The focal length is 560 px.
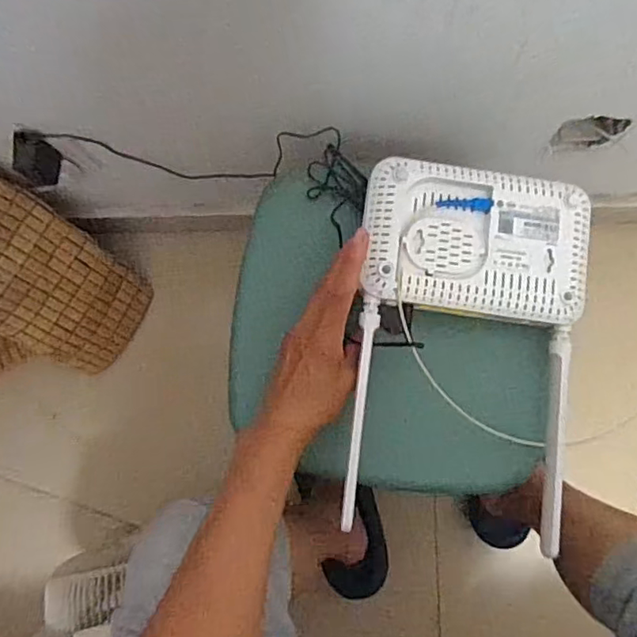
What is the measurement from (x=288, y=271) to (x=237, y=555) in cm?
23.6

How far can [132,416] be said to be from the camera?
0.990 m

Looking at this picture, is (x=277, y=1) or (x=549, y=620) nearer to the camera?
(x=277, y=1)

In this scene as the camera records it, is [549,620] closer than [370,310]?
No

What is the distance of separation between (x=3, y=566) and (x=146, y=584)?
0.762m

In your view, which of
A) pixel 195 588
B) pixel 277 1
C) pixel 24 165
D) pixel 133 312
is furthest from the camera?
pixel 133 312

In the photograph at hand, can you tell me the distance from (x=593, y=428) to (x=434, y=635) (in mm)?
458

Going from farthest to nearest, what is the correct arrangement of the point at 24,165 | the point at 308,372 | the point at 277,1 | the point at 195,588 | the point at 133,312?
the point at 133,312 > the point at 277,1 > the point at 24,165 > the point at 308,372 > the point at 195,588

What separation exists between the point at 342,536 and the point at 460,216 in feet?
1.668

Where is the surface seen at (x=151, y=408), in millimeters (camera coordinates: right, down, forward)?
(-298, 160, 1009)

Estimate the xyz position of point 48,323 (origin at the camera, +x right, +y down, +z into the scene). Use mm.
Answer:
(-403, 7, 835)

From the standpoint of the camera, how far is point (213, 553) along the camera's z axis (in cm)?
37.0

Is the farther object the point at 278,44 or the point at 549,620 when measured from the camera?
the point at 549,620

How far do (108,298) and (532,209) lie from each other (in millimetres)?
680

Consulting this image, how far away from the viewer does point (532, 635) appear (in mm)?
881

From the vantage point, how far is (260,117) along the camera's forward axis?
0.811 m

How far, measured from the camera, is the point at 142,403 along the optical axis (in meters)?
0.998

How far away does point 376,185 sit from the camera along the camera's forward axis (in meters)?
0.454

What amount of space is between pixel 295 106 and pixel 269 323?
18.23 inches

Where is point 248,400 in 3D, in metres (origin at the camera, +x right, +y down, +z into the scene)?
(-0.061, 0.071, 0.494)

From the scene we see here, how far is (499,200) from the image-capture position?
0.452 metres

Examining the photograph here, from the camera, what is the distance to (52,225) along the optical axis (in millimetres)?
781

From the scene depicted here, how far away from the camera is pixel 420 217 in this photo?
17.68 inches
